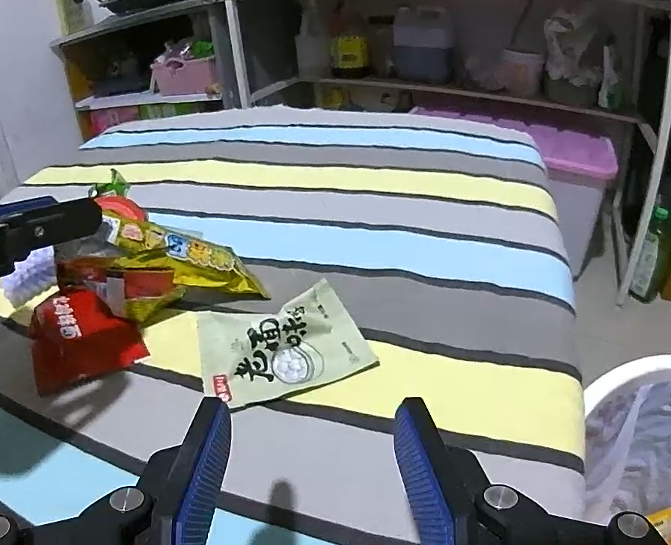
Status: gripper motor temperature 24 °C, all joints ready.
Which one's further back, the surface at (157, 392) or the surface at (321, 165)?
the surface at (321, 165)
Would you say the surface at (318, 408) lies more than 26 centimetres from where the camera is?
no
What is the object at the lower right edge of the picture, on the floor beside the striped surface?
A white bin with a plastic liner
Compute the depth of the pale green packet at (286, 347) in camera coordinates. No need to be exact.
22 centimetres
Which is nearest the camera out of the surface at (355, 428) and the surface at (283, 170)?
the surface at (355, 428)
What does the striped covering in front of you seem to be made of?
Fabric
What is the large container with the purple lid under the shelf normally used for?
It is normally used for storing things.
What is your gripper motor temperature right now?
24 °C
